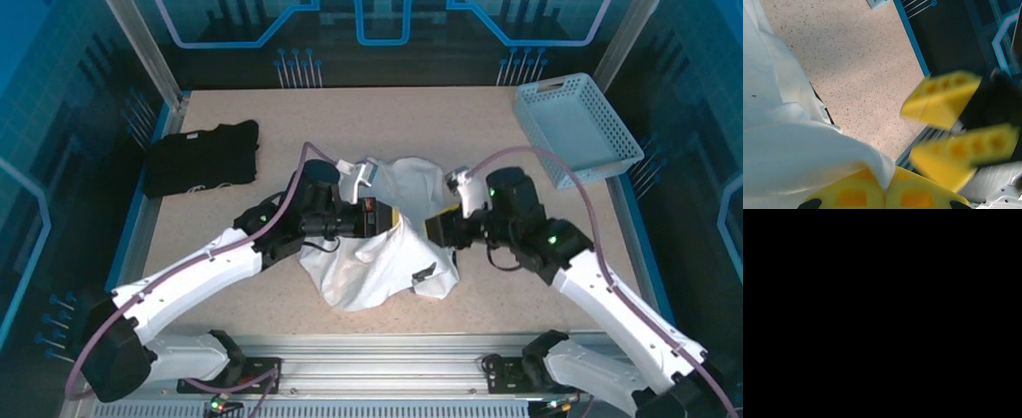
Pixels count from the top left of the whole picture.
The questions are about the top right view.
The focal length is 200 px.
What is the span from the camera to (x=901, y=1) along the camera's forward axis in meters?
0.650

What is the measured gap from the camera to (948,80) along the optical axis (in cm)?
16.4

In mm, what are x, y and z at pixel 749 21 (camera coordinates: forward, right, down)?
(253, -169, -104)

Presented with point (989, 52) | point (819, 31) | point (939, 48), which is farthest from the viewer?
point (939, 48)

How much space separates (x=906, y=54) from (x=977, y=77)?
0.449 metres

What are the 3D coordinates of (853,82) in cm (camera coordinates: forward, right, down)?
(40.9, -5.9, -4.4)

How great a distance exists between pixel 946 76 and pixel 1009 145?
0.230ft

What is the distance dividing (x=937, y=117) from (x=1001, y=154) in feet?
0.210

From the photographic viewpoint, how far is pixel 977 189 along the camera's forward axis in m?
0.130

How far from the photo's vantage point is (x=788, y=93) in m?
0.296

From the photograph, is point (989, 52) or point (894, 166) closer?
point (894, 166)

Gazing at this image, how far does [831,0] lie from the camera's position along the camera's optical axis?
0.415m

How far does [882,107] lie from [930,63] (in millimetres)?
308

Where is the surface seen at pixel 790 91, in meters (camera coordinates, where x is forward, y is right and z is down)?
(0.301, -0.137, -0.019)

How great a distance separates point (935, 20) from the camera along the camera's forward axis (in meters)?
0.621

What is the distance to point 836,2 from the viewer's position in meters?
0.424

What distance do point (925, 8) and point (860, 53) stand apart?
31.6 cm

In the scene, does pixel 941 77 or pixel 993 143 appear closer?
pixel 993 143

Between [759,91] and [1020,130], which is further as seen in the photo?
[759,91]

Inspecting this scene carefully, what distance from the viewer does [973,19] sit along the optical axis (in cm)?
56.4

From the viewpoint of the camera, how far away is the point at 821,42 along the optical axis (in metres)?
0.371

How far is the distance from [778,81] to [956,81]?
241 mm

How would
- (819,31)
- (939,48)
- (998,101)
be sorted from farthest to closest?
(939,48) → (819,31) → (998,101)
